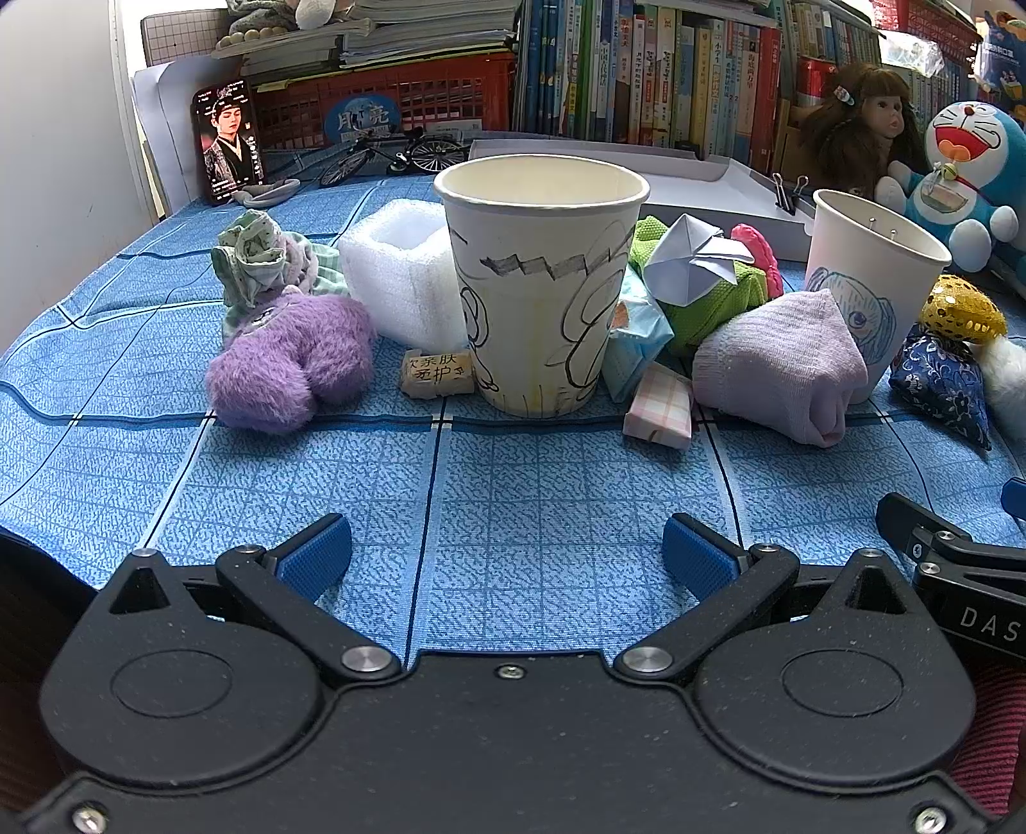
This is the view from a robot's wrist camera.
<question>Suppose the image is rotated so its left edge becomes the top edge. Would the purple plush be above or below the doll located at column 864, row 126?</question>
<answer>above</answer>
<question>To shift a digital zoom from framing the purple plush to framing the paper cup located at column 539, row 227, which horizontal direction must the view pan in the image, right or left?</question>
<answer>right</answer>
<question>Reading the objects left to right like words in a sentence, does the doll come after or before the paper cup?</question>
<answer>after</answer>
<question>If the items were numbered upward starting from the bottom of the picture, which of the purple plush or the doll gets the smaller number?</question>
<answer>the purple plush</answer>
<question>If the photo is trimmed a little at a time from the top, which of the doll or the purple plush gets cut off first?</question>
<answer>the doll</answer>
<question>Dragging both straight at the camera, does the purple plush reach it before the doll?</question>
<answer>yes</answer>
